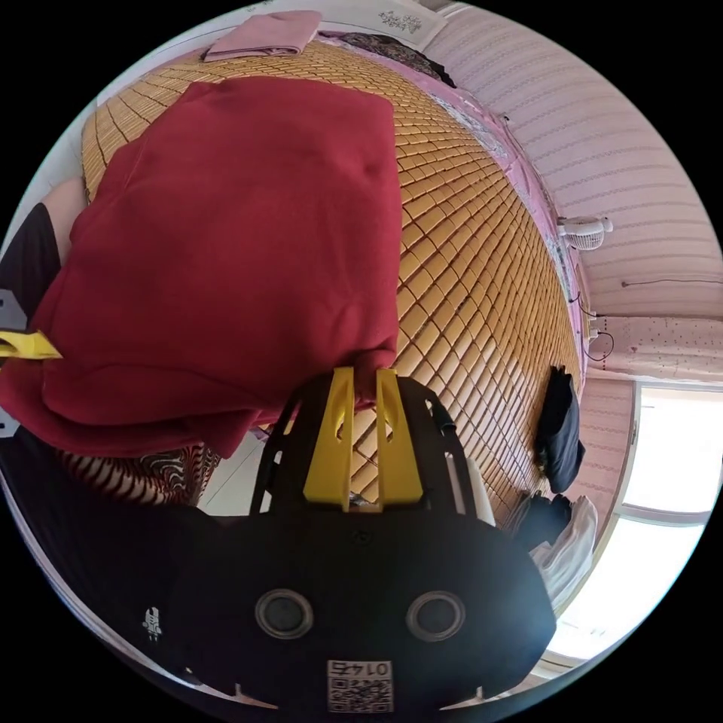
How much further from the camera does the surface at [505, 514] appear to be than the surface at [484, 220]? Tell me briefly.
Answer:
Roughly 59 mm.
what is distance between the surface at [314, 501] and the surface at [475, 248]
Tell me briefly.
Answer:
roughly 358 mm
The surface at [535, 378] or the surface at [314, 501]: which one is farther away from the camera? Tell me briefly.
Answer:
The surface at [535, 378], I'd say.
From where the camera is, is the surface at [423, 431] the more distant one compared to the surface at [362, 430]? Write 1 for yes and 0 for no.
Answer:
0
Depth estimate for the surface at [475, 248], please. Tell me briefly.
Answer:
Estimated at 265 mm.
